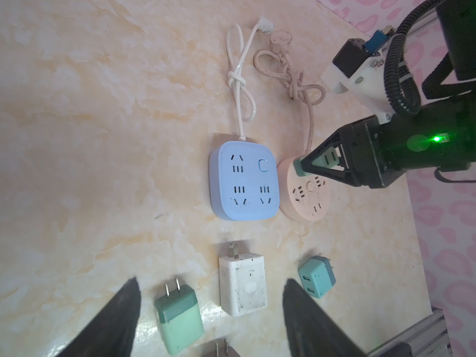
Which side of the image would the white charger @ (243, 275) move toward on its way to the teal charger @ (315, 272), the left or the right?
right

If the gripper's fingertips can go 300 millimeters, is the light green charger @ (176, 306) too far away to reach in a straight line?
no

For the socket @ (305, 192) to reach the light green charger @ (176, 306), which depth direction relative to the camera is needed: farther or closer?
closer

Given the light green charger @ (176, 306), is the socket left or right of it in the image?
right

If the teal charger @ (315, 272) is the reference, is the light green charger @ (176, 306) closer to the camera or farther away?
closer

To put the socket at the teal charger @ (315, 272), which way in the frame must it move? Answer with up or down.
down

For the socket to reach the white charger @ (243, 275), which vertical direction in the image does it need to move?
down

